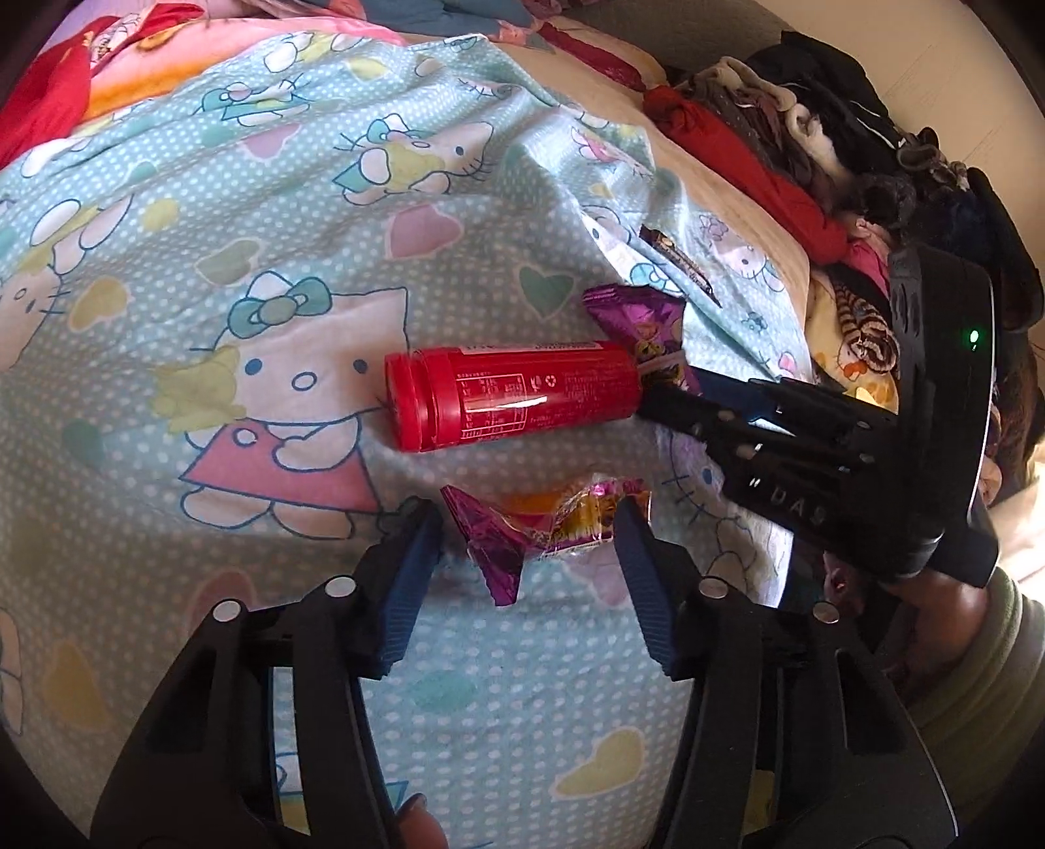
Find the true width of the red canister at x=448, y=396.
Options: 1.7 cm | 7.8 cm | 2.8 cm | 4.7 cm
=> 2.8 cm
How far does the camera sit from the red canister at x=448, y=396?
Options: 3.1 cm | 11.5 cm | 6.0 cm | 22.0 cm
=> 11.5 cm
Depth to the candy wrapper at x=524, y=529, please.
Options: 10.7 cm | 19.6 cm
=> 10.7 cm
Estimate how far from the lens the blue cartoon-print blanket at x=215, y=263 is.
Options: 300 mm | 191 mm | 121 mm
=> 121 mm
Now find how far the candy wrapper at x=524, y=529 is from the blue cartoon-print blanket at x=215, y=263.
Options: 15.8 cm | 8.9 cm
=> 15.8 cm
